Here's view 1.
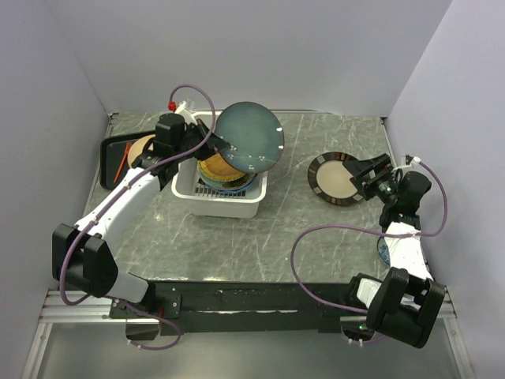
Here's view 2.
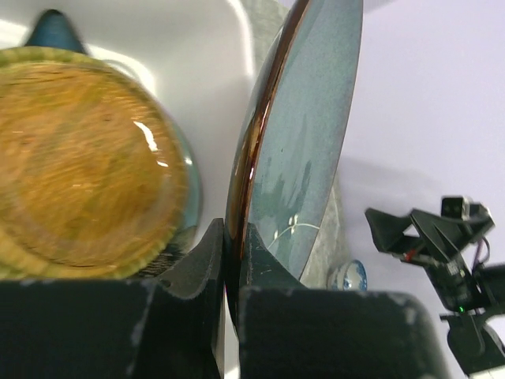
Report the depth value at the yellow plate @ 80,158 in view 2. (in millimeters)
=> 235 mm
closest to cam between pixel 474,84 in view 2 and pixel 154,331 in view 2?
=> pixel 154,331 in view 2
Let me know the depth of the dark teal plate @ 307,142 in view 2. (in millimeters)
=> 202 mm
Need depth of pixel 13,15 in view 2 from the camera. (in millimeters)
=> 268 mm
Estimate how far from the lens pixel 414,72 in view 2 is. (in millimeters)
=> 674 mm
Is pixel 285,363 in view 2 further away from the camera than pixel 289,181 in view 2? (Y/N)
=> N
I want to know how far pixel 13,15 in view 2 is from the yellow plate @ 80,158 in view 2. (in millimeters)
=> 153 mm
